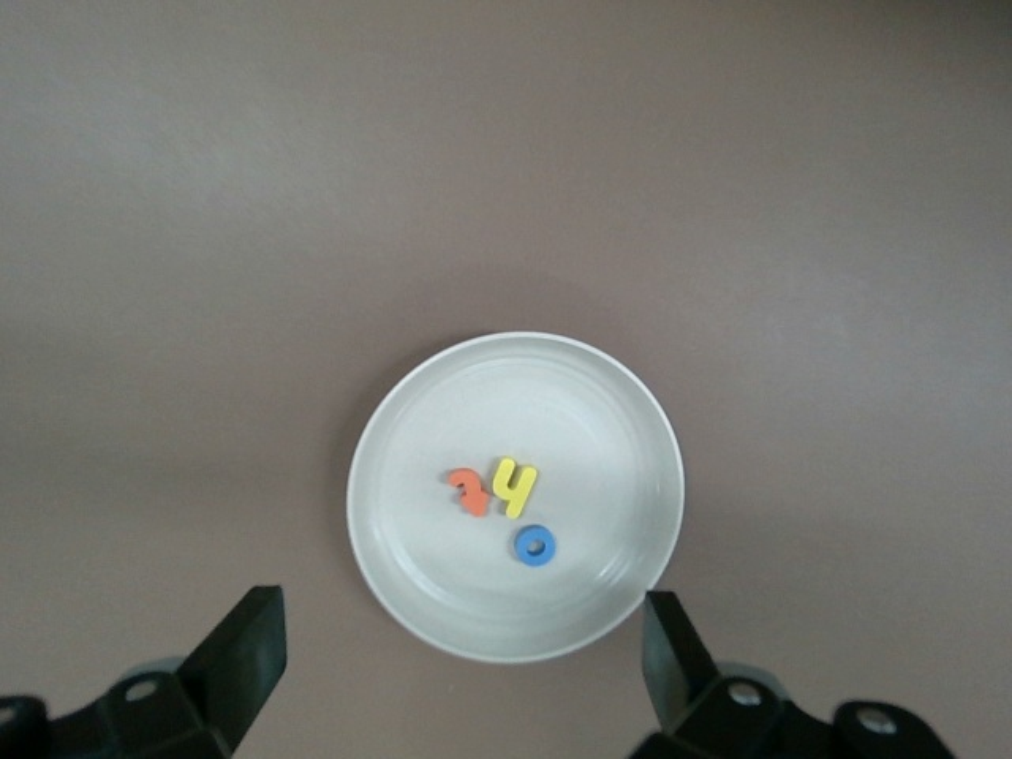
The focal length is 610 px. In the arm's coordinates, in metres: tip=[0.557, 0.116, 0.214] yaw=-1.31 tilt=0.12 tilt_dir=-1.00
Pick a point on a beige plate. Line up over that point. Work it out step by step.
Beige plate: at (601, 419)
Going straight down, the gripper lands at: (450, 454)
Offset right in the image ≈ 0.093 m
Offset up in the image ≈ 0.018 m
Image right, in the arm's axes = (cos(yaw), sin(yaw)) = (cos(-1.31), sin(-1.31)) = (0.258, -0.966)
Image up, in the arm's axes = (-sin(yaw), cos(yaw)) = (0.966, 0.258)
Move = offset right × image right + offset up × image up = 0.093 × (0.258, -0.966) + 0.018 × (0.966, 0.258) = (0.041, -0.085) m
New position = tip + move = (0.557, 0.116) + (0.041, -0.085) = (0.598, 0.031) m
Distance to move = √(0.041² + (-0.085)²) = 0.094 m
Lined up already (within 0.02 m)? 0.094 ≥ 0.02, so no
